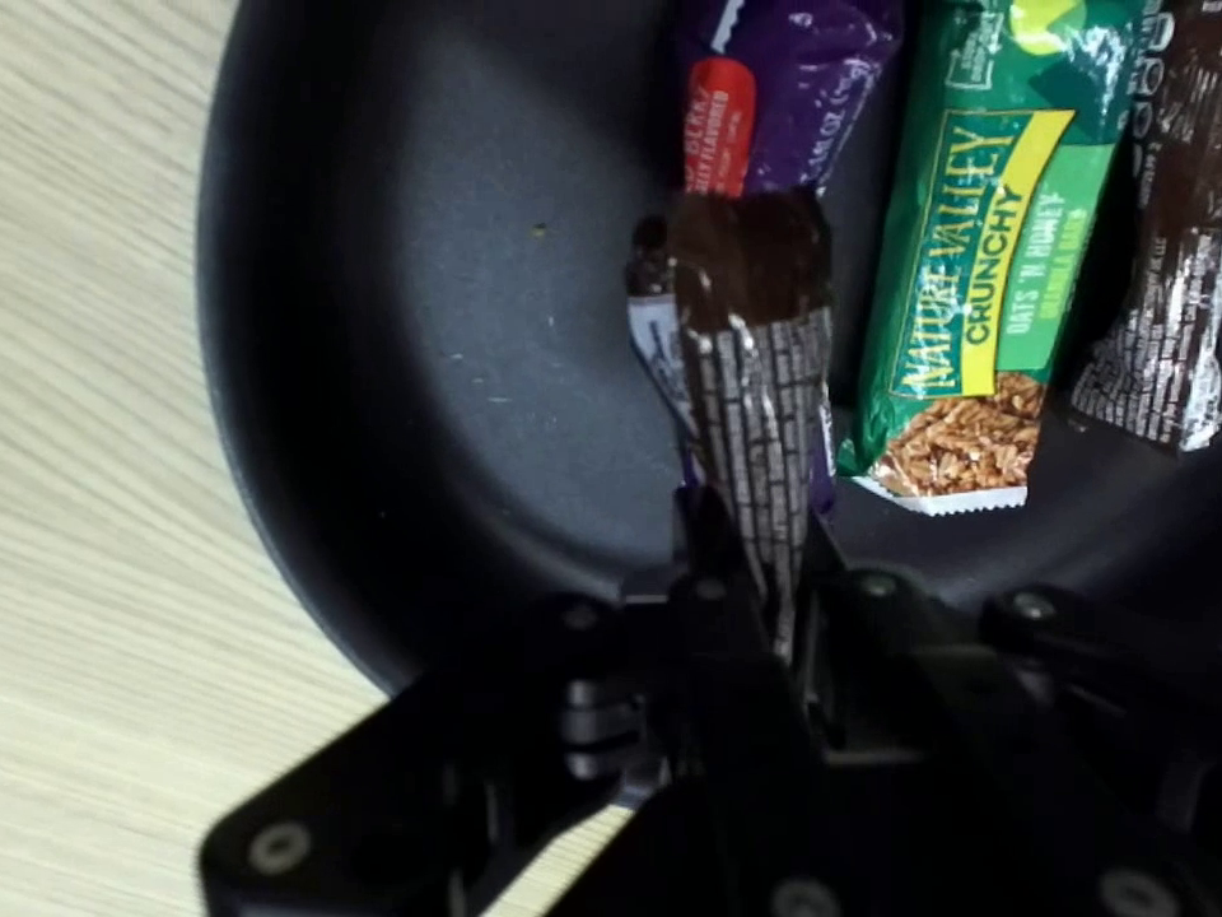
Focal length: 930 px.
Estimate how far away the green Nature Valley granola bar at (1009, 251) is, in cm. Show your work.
Real size ~ 4.2 cm
Edge pixels: (885, 228), (1079, 265)
Size in the image = sqrt((1079 - 885)**2 + (265 - 228)**2) = 197 px
Depth = focal length * real size / size in the image = 930 * 4.2 / 197 = 19.8 cm
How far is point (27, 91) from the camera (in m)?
0.189
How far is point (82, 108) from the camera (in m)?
0.192
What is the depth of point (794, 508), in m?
0.142
